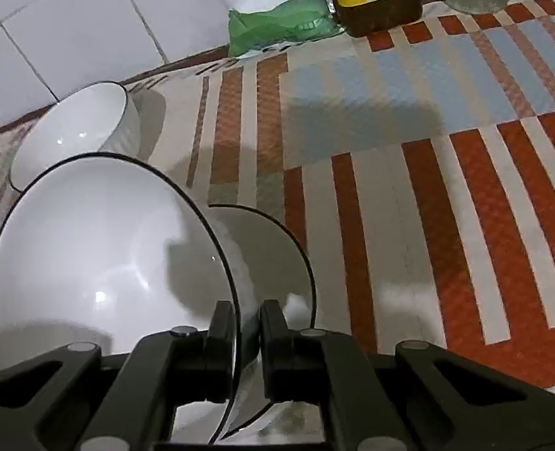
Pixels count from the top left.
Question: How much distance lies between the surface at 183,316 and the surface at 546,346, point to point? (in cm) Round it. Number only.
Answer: 17

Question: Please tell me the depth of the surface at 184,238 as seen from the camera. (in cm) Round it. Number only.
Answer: 18

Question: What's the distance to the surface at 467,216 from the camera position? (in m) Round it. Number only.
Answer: 0.25

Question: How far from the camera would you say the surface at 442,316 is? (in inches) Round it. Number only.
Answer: 9

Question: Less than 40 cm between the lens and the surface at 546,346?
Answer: yes

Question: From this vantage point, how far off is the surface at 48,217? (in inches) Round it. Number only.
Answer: 7

